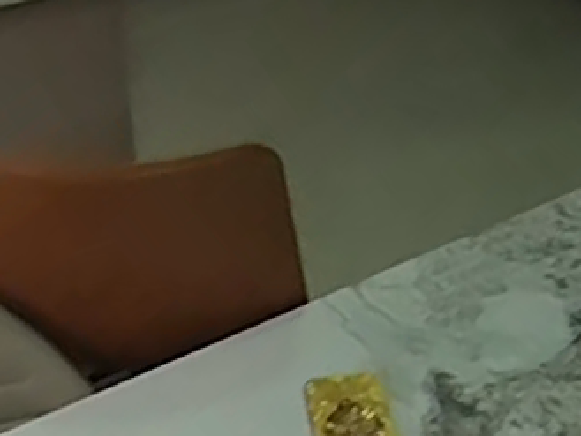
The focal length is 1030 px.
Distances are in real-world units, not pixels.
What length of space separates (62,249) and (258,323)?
0.25m

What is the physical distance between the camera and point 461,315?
3.932ft

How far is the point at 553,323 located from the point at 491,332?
89 mm

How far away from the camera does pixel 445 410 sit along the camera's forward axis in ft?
3.48

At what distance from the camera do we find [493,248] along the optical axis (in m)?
1.32

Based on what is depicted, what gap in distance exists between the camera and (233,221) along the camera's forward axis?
3.482 feet

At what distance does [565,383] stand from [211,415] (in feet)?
1.29

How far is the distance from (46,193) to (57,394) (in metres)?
0.24

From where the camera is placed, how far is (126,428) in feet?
3.24

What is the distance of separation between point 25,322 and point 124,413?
6.31 inches

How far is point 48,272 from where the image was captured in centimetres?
102.4

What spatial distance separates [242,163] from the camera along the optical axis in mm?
1030

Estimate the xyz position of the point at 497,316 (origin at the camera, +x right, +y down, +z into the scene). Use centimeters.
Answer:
(23.5, 11.3, 116.6)

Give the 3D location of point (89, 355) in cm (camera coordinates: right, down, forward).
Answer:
(-21.3, 14.6, 109.2)

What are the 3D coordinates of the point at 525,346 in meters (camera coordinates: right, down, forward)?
(0.265, 0.145, 1.153)

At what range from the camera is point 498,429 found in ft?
3.43

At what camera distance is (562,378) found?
3.698 ft

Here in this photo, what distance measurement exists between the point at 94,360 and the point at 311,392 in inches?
9.25
